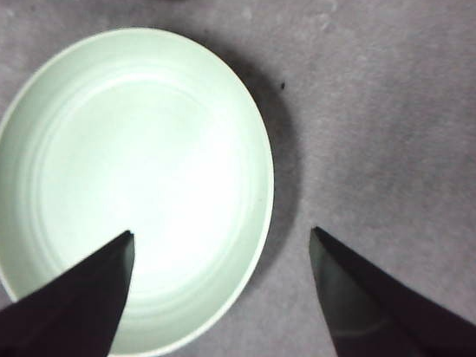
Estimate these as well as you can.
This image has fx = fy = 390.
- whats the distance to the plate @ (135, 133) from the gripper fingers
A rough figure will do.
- Around 157 mm
